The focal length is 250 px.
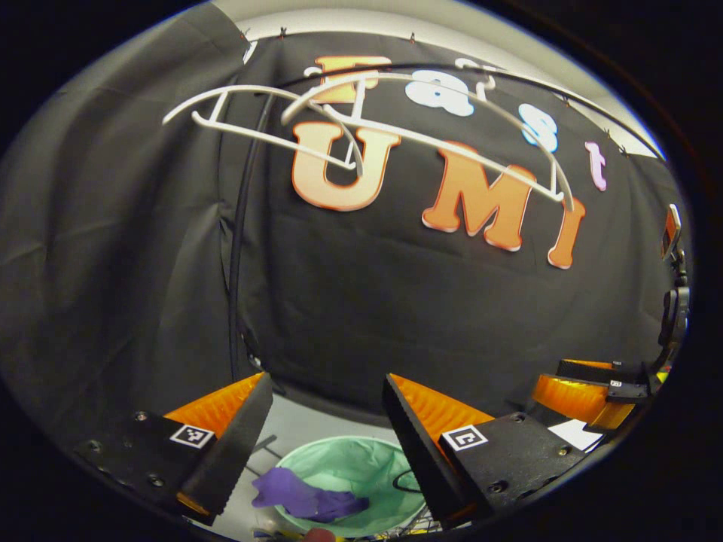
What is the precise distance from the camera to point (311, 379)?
3.218 ft

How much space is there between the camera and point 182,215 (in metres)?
0.579

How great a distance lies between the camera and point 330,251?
2.445ft

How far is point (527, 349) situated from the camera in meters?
0.693

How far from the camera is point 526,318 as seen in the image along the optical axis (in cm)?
68.5

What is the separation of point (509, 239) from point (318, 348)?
2.715 feet

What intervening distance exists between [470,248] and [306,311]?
61.7 cm

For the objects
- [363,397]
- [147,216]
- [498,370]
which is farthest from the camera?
[363,397]

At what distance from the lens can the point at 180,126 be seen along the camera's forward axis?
1.431 feet

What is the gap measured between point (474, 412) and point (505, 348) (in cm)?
86.4

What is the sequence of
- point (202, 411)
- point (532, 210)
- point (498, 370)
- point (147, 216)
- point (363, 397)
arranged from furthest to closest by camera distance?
point (363, 397) > point (498, 370) > point (532, 210) > point (147, 216) > point (202, 411)

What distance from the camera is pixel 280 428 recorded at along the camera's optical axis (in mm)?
878

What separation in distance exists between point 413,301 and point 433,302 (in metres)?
0.070

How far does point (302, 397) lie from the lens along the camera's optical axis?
102.8 cm

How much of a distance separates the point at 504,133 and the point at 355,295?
0.796m

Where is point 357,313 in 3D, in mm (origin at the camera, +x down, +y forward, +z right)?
(167, 818, -12)

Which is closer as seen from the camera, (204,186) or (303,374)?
(204,186)

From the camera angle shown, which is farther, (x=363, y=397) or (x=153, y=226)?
(x=363, y=397)

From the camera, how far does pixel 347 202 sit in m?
0.709

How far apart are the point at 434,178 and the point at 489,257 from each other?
13.07 inches

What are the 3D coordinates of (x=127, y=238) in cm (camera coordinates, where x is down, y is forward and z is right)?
(-9.8, 38.0, -57.6)

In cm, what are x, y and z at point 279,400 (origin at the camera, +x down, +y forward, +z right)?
(78.4, 104.4, -41.2)

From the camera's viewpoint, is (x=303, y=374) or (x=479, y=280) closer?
(x=479, y=280)
